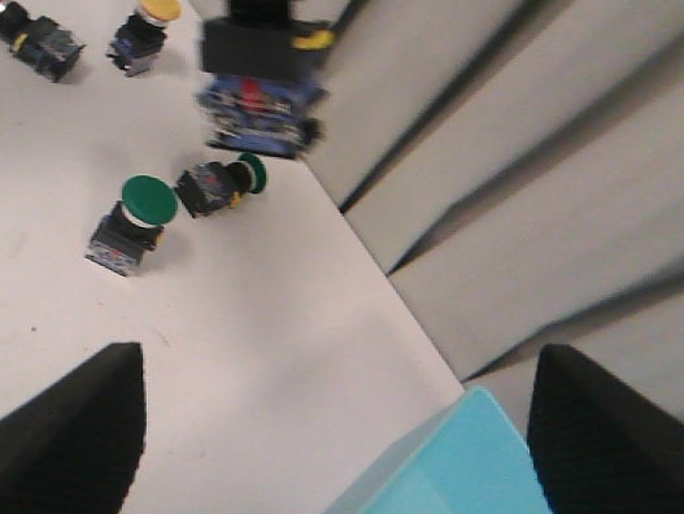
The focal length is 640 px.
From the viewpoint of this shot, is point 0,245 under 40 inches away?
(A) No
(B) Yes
B
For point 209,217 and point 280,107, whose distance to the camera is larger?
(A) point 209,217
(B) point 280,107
A
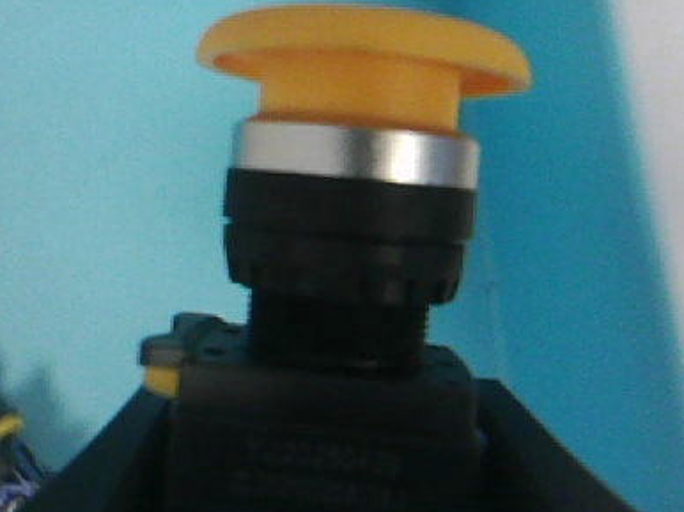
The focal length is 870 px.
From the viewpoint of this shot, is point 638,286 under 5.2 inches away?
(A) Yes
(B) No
B
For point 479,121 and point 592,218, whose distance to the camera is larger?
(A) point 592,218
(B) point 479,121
B
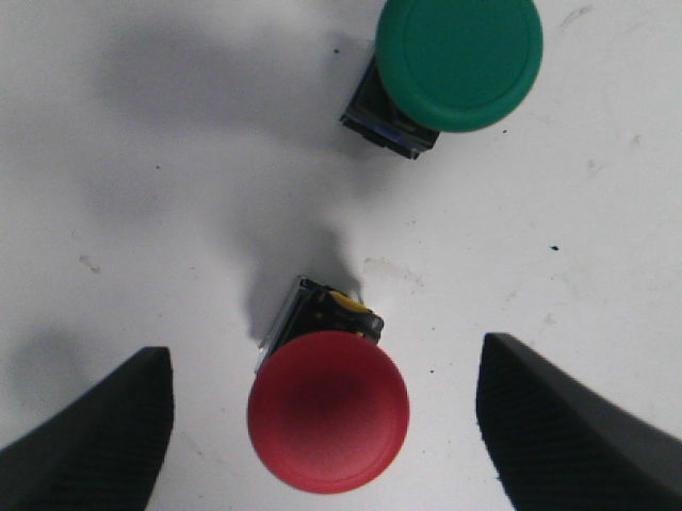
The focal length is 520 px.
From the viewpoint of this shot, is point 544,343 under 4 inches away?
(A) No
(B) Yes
A
